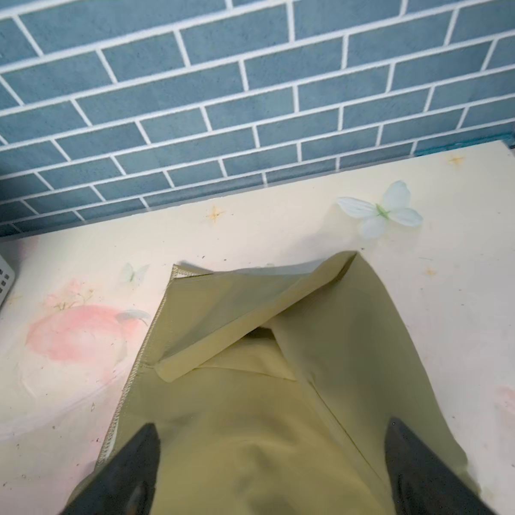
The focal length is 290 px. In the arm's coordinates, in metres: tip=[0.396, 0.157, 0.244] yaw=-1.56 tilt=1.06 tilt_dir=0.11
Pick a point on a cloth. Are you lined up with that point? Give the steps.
Cloth: at (247, 410)
Where the gripper would land, going straight down: (307, 459)
Gap right in the image ≈ -0.057 m
Gap up in the image ≈ 0.042 m
Image right, in the arm's axes = (cos(yaw), sin(yaw)) = (cos(-1.56), sin(-1.56)) = (0.011, -1.000)
Image up, in the arm's axes = (-sin(yaw), cos(yaw)) = (1.000, 0.011)
Move = gap right × image right + gap up × image up = -0.057 × (0.011, -1.000) + 0.042 × (1.000, 0.011) = (0.041, 0.057) m
New position = tip + move = (0.396, 0.157) + (0.041, 0.057) = (0.437, 0.214) m
Length of the move = √(0.041² + 0.057²) = 0.070 m
Lined up (within 0.02 m)? 0.070 ≥ 0.02, so no
